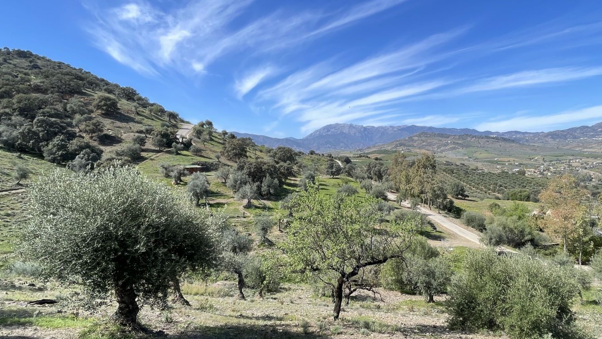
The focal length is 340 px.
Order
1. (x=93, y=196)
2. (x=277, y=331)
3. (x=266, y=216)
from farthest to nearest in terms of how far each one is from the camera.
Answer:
1. (x=266, y=216)
2. (x=277, y=331)
3. (x=93, y=196)

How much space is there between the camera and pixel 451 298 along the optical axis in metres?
18.5

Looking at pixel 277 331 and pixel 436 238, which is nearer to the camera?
pixel 277 331

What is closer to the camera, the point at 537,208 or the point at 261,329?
the point at 261,329

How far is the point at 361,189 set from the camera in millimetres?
75314

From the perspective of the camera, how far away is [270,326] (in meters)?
16.1

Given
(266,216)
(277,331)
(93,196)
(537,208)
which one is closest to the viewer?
(93,196)

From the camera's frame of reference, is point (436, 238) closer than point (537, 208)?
Yes

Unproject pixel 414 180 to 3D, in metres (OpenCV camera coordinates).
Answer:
(24.35, 2.40, 68.59)

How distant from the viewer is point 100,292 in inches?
504

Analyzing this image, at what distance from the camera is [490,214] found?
2517 inches

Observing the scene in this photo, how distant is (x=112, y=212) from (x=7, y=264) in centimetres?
2479

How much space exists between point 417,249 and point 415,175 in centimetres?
3851

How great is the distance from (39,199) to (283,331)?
34.6ft

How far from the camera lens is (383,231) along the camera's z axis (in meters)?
16.9

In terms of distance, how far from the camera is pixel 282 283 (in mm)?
33930

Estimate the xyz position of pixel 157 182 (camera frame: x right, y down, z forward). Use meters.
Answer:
(-5.84, 0.59, 15.12)

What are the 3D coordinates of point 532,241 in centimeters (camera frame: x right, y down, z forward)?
(3721, 1166, 4904)

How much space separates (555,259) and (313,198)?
1284 inches

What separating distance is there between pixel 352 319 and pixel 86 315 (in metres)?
12.0

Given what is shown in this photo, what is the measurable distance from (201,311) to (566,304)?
63.5 feet

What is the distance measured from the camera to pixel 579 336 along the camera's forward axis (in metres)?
15.3

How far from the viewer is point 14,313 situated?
47.1 feet
